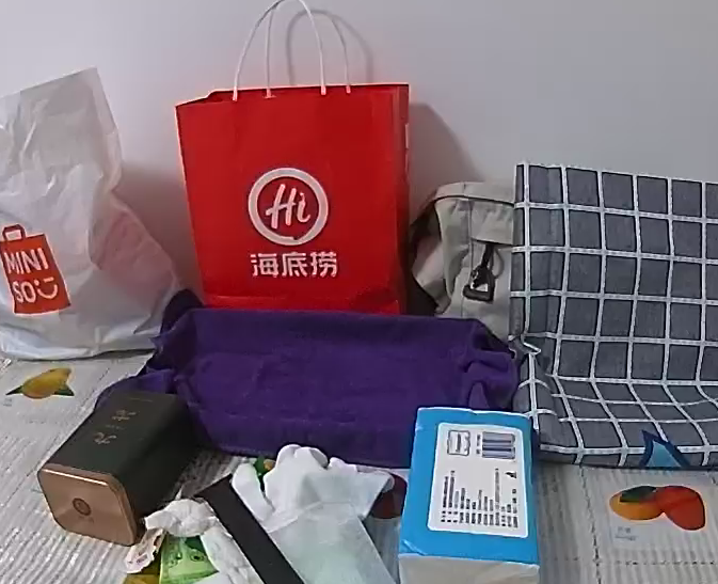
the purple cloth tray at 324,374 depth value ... 67.3 cm
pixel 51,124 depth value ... 59.8 cm
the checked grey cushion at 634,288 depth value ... 62.1 cm
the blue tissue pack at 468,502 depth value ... 41.0 cm
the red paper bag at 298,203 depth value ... 68.8 cm
